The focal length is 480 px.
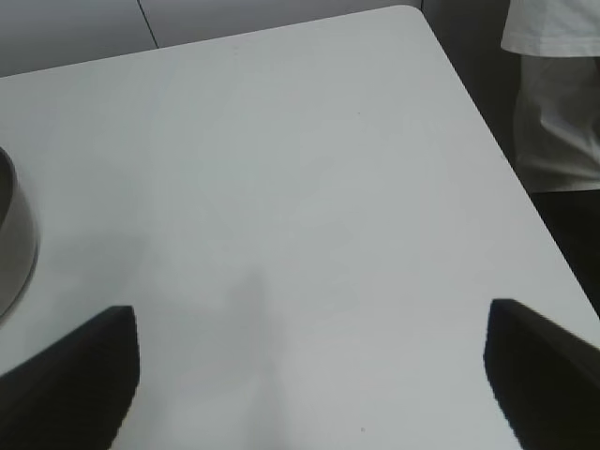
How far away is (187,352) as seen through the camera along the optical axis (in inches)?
14.06

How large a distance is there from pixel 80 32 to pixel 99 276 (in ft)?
1.306

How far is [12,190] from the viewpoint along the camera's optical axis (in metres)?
0.406

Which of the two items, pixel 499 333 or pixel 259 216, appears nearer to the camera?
pixel 499 333

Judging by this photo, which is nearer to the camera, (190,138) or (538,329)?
(538,329)

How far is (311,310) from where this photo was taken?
0.371 m

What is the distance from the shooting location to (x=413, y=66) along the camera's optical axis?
0.575 meters

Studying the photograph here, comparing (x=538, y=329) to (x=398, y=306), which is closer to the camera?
(x=538, y=329)

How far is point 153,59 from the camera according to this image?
2.062 feet

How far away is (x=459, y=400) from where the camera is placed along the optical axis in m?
0.321

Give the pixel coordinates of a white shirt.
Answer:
(553, 85)

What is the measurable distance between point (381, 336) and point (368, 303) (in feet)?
0.093

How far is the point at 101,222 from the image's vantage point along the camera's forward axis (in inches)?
17.59

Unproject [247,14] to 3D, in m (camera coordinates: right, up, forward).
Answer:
(-0.076, 0.276, 0.666)

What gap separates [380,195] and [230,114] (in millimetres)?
204

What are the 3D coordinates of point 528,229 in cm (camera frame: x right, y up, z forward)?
(19.0, -1.2, 40.8)

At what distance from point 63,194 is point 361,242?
0.966 feet

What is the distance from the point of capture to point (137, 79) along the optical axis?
0.600 meters
